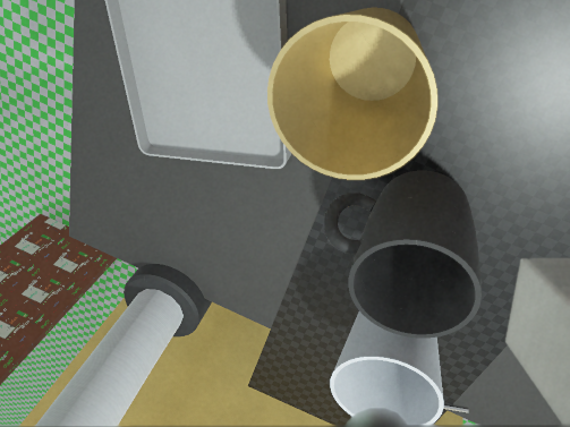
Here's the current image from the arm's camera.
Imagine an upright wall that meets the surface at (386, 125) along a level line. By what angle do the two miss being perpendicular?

81°

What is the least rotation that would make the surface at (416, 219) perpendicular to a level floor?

1°

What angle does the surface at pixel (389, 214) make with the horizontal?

88°

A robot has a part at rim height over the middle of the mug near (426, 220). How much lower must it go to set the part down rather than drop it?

9.5 centimetres

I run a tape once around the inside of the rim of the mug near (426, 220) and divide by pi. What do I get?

7.4 centimetres

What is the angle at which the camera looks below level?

52°

